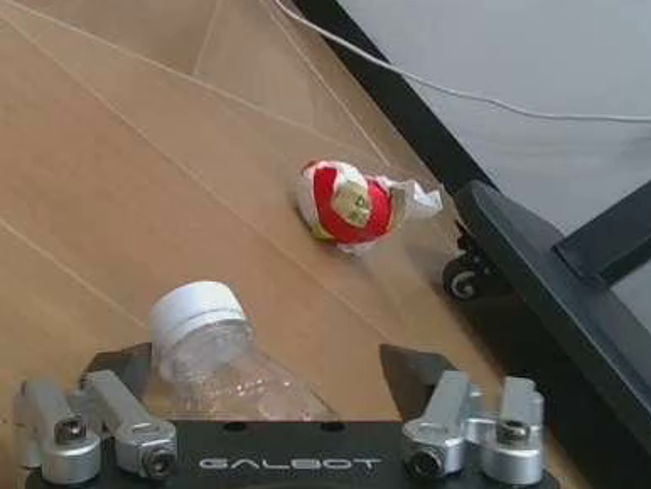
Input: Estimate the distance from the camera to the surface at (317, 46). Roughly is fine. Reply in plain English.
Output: The camera sees the surface at (317, 46) at a depth of 1034 millimeters.
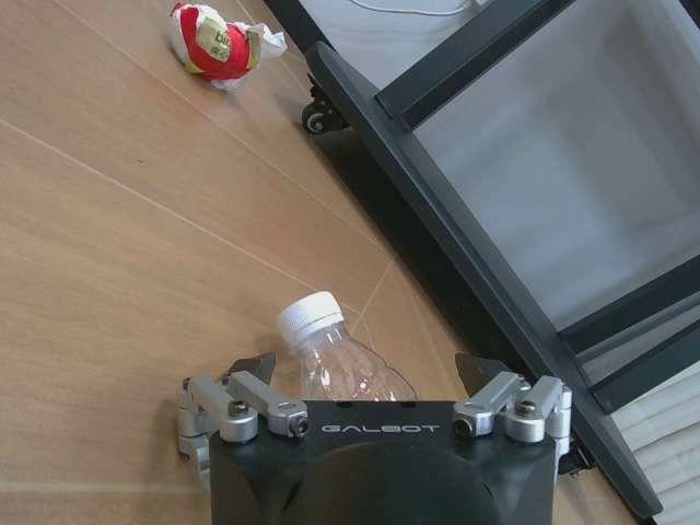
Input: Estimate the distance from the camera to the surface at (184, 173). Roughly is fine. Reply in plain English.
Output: The camera sees the surface at (184, 173) at a depth of 259 millimeters.
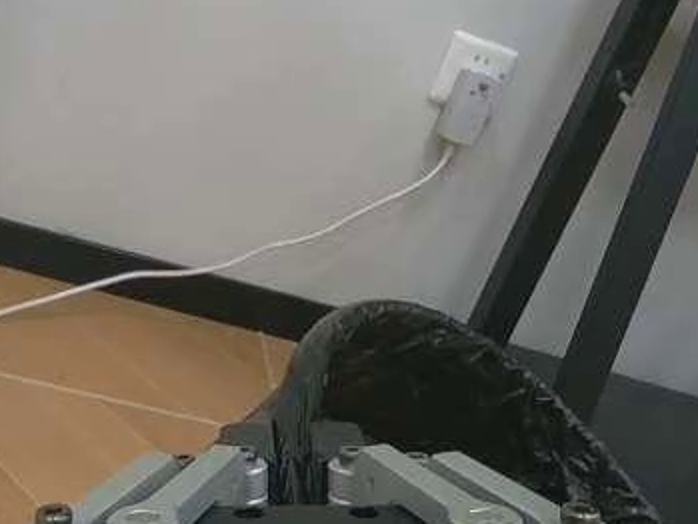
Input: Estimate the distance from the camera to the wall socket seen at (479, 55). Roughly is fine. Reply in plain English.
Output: The camera sees the wall socket seen at (479, 55) at a depth of 922 millimeters.
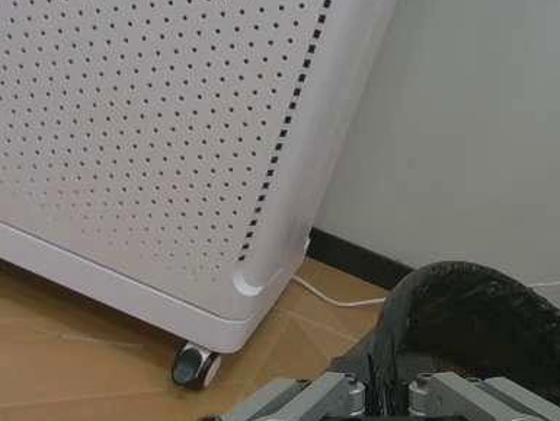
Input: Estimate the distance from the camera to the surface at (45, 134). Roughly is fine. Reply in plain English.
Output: The camera sees the surface at (45, 134) at a depth of 611 millimeters.
